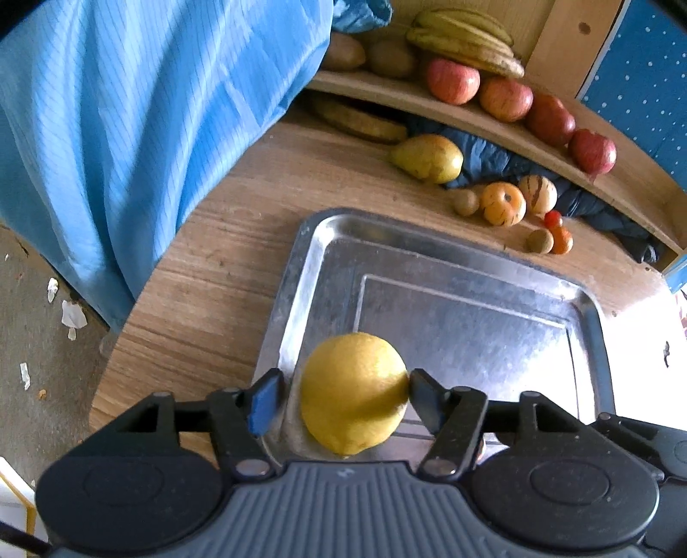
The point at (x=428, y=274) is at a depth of 0.243 meters.
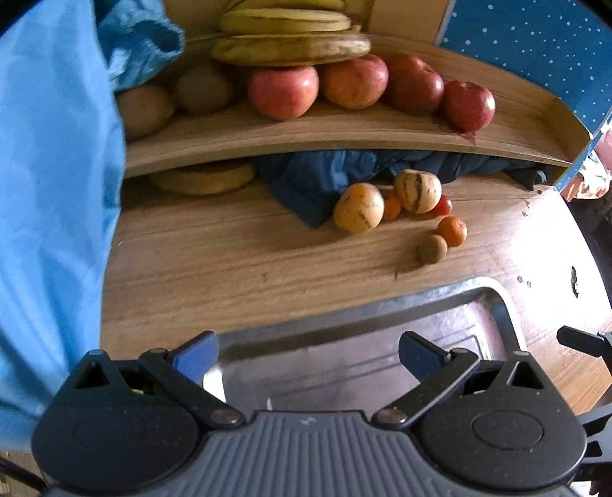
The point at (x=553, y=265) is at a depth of 0.278 meters.
